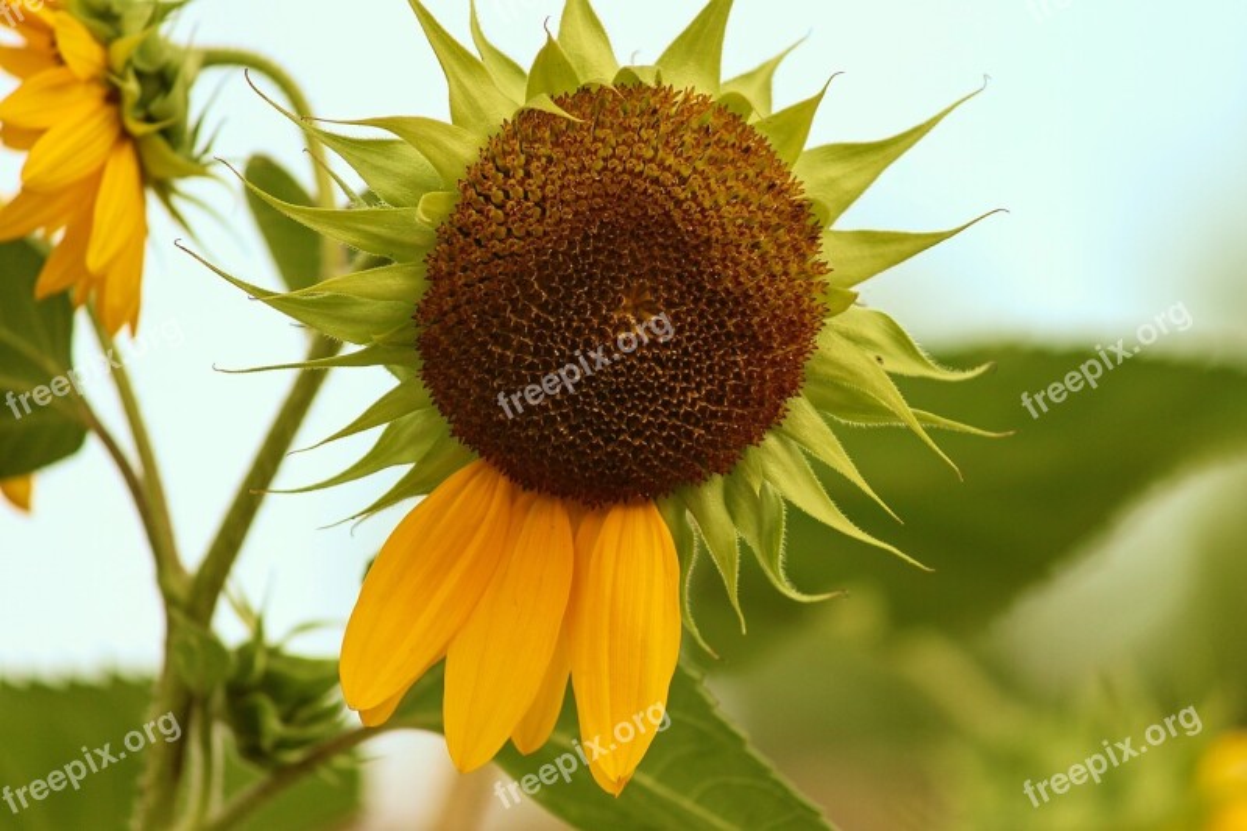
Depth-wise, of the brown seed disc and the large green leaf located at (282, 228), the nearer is the brown seed disc.
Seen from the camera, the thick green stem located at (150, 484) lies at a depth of 57 cm.
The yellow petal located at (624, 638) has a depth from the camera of 49 cm.
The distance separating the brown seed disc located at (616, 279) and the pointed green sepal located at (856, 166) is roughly 6 cm.
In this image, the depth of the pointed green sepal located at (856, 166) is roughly 49 cm.
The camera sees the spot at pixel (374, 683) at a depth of 49 cm.
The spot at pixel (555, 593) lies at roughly 49 cm from the camera.
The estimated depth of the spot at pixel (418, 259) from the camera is 49 cm.
